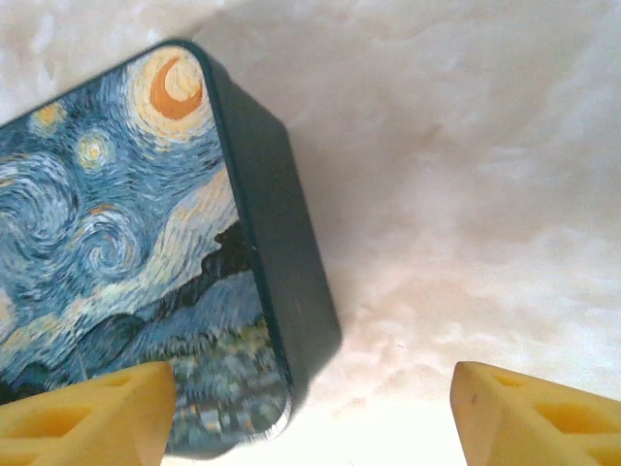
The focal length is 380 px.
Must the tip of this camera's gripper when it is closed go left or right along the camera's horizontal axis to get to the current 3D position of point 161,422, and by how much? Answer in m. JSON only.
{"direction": "left", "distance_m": 0.034}

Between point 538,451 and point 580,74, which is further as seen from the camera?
point 580,74

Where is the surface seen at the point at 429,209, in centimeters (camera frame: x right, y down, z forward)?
(5.3, -1.2, 16.9)

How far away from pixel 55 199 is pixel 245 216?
2.95 inches

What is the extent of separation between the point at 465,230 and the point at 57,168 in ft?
0.53

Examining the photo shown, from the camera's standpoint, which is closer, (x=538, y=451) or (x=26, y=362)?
(x=538, y=451)

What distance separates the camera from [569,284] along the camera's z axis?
153mm

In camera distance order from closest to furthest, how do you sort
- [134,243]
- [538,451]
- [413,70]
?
[538,451], [134,243], [413,70]

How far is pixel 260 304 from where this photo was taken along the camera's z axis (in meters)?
0.11

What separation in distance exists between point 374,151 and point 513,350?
105 mm

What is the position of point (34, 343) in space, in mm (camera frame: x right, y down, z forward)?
(-101, 39, 137)

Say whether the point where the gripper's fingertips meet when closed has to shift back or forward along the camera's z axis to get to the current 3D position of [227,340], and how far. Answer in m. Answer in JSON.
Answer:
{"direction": "forward", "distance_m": 0.021}

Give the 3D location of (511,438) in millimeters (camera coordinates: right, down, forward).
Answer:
(36, 36, 68)

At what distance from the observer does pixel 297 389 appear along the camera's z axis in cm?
11.1

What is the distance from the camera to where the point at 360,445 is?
0.580 ft

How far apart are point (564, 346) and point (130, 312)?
16.6cm

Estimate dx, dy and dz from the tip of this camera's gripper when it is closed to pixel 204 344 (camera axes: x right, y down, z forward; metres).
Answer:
(-0.033, -0.003, 0.023)

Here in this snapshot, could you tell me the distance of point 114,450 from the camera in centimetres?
6.6

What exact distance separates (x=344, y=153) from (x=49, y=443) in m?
0.15

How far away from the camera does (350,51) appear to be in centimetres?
18.1

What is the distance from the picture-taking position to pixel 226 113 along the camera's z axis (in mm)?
117

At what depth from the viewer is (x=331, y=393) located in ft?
0.59

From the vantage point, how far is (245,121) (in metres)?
0.13

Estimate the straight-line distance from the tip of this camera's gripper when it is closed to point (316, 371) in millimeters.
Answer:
47

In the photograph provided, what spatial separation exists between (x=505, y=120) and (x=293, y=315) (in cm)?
12.1

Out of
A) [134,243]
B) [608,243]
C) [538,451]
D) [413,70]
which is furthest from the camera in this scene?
[413,70]
